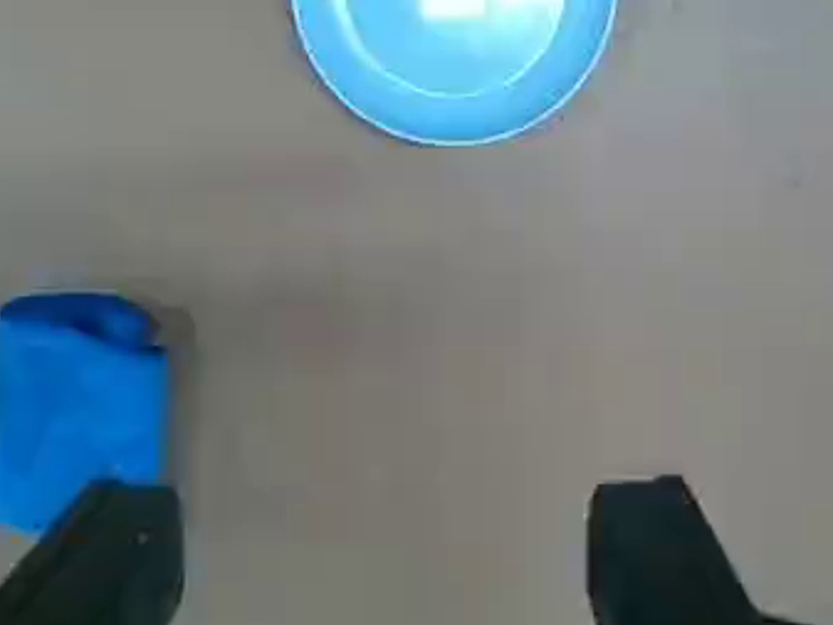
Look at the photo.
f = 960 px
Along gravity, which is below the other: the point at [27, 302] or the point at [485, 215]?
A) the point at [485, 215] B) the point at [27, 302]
A) the point at [485, 215]

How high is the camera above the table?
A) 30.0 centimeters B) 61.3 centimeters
B) 61.3 centimeters

